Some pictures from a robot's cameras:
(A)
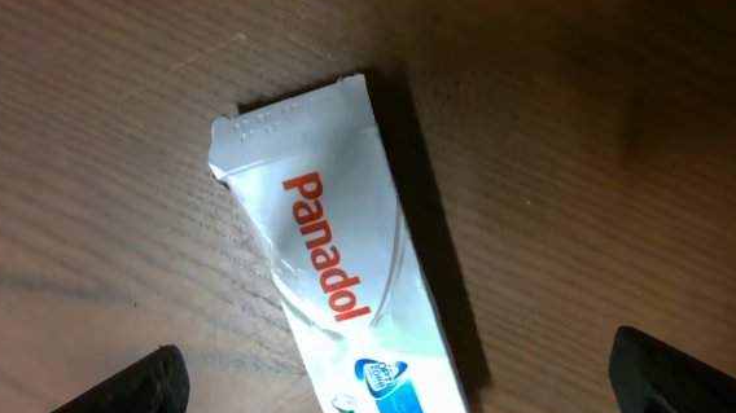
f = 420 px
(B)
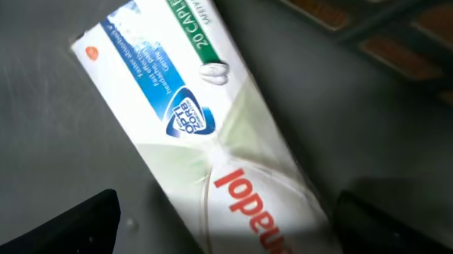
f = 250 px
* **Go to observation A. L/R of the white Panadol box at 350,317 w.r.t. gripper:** left
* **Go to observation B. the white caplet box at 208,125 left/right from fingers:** left 0.2 inches
